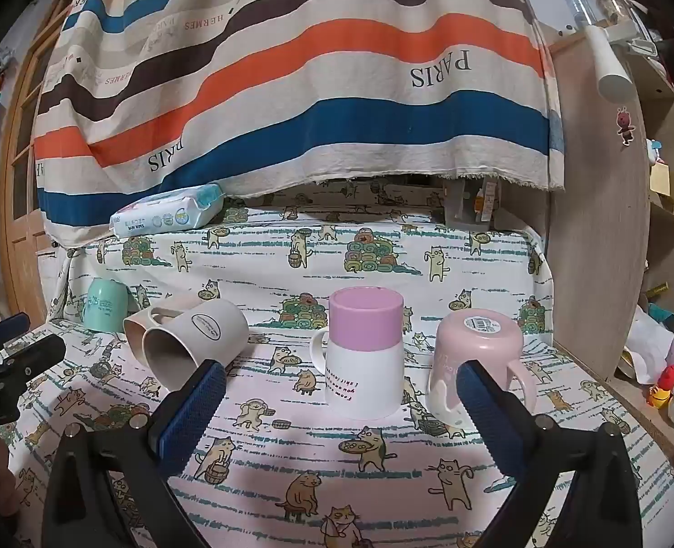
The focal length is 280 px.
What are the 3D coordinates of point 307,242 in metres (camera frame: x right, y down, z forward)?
(-0.041, -0.043, 0.388)

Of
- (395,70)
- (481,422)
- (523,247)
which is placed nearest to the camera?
(481,422)

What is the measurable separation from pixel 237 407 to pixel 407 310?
0.908ft

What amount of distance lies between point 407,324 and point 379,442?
0.233m

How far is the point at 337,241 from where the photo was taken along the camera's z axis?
38.6 centimetres

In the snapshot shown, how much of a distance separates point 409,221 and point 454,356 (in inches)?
11.43

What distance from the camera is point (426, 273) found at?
39.0cm

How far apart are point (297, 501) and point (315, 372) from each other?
6.55 inches

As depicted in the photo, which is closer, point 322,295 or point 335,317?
point 335,317

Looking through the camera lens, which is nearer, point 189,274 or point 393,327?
point 393,327

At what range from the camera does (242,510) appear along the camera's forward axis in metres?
0.128

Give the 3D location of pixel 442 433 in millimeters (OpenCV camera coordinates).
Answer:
(93, 140, 205)

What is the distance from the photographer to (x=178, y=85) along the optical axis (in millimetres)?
383

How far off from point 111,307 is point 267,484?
39.8 cm

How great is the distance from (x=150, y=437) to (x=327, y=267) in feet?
1.134

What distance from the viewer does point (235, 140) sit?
399 millimetres

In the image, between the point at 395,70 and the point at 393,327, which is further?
the point at 395,70

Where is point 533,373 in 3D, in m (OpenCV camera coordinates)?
(0.248, 0.124, 0.271)

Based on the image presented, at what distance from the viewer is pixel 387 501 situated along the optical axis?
0.459ft

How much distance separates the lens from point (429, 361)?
0.318 m

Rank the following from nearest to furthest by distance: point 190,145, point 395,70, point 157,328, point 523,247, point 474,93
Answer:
point 157,328
point 474,93
point 395,70
point 523,247
point 190,145

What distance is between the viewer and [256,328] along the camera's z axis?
1.327 ft

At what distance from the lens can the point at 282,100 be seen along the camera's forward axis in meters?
0.358
